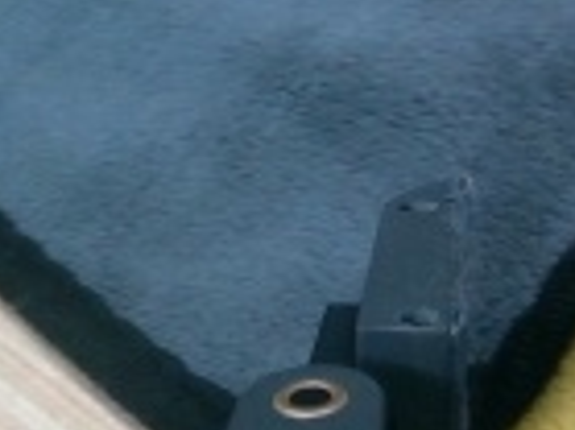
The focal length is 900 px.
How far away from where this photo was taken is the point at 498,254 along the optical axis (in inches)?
3.97

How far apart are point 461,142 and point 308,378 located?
0.053 m

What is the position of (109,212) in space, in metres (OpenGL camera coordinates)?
(-0.027, 0.000, -0.153)

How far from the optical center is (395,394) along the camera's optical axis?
7.3cm

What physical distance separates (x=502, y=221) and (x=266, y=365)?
3.4cm

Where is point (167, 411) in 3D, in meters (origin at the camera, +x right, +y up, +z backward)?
(-0.015, -0.026, -0.124)

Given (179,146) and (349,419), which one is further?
(179,146)

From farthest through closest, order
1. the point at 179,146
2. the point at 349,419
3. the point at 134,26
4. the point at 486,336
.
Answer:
1. the point at 134,26
2. the point at 179,146
3. the point at 486,336
4. the point at 349,419

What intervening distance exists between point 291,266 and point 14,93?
8.9 centimetres

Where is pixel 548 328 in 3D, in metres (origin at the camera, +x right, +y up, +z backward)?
(0.028, -0.012, -0.094)

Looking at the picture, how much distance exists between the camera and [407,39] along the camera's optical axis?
13.4 centimetres

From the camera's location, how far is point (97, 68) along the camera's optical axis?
177 mm

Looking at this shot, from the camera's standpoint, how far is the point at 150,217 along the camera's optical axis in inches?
5.75

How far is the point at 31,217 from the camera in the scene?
6.61 inches

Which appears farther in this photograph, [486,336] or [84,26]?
[84,26]

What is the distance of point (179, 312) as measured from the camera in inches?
5.11

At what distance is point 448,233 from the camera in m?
0.086

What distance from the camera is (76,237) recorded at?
0.511 feet

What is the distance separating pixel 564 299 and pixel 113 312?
0.071 metres

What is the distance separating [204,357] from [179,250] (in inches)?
0.83

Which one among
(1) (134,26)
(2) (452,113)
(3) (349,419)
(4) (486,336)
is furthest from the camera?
(1) (134,26)
